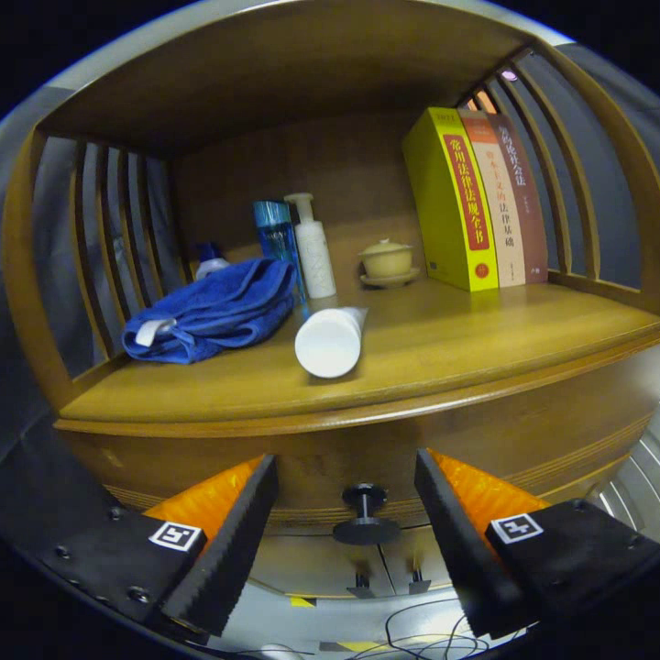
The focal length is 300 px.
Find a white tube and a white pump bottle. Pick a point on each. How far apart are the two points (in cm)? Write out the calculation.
White tube: pixel (325, 337), depth ≈ 17.2 cm
White pump bottle: pixel (310, 230), depth ≈ 42.9 cm
Difference in the image plane ≈ 19.7 cm
Depth difference = 42.9 - 17.2 = 25.7 cm
Distance = sqrt(difference in the image plane^2 + depth difference^2) = sqrt(19.7^2 + 25.7^2) = 32.4 cm
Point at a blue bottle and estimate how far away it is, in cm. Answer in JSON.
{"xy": [273, 216], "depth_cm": 40.0}
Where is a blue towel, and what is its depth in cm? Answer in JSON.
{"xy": [224, 313], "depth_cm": 25.8}
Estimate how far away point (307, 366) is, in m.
0.174
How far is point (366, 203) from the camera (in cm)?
45.6
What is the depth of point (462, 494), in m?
0.098
